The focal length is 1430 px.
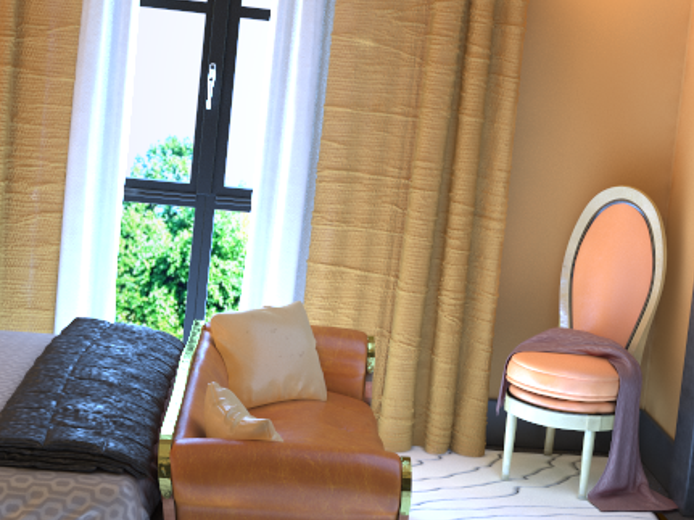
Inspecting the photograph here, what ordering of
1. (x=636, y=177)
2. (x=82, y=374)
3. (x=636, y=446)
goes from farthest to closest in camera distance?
(x=636, y=177), (x=636, y=446), (x=82, y=374)

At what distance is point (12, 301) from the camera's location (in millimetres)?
5671

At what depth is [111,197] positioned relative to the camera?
18.6ft

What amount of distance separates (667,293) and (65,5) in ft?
8.60

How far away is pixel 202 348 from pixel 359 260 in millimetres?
1230

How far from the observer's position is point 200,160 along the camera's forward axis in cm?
598

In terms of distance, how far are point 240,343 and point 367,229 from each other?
1.10m

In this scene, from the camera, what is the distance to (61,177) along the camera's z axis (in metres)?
5.60

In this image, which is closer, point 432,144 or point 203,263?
point 432,144

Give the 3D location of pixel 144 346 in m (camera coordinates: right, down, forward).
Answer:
(-0.62, 0.27, 4.59)

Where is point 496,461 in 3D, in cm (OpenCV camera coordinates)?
(60, 80, 573)

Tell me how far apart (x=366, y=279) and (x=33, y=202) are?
130 cm

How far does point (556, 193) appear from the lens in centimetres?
584

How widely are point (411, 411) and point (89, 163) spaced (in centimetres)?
157

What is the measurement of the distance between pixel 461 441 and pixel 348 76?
5.01 feet

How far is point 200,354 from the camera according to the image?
4500 millimetres

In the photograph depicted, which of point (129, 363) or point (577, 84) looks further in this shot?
point (577, 84)

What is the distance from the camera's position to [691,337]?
5.29m

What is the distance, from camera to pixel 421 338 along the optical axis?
5.71m

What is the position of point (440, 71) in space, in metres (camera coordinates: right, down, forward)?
(0.36, -0.73, 5.51)

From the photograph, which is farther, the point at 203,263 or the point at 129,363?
the point at 203,263

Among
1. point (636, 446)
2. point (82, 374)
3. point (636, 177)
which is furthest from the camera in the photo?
point (636, 177)

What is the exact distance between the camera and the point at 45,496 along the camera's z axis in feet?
11.3
